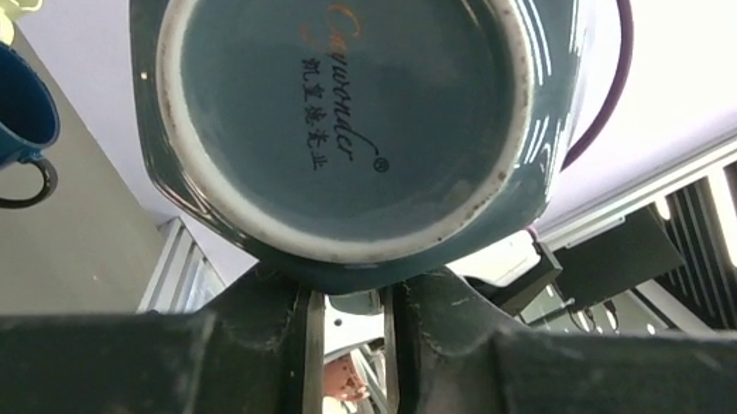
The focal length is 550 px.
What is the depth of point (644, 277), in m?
0.936
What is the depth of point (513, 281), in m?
0.516
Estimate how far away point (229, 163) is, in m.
0.079
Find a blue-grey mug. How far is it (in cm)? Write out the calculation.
Pixel: (359, 33)
Endpoints: (134, 72), (580, 27)
Size in pixels = sqrt((580 - 134)**2 + (72 - 27)**2) = 448 px
Real size ~ 6.5 cm
Depth = focal length * real size / size in pixels = 550 * 6.5 / 448 = 8.0 cm
